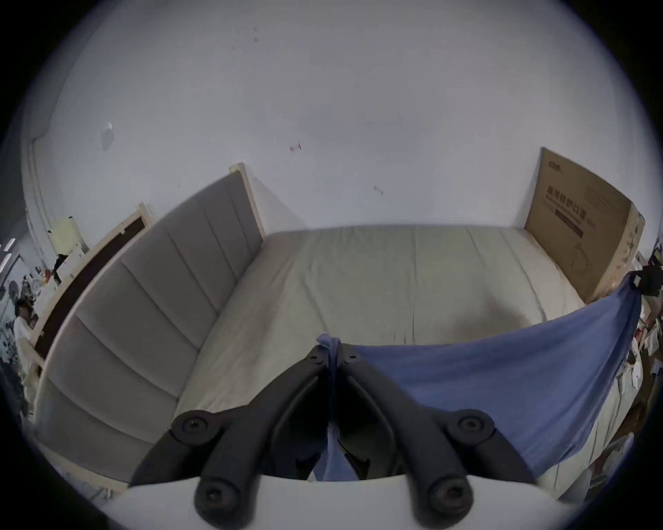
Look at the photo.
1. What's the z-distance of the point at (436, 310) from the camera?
approx. 49.1 centimeters
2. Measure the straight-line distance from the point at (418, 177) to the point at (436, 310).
approx. 57.0 centimeters
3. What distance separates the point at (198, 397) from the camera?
approx. 35.5 centimeters
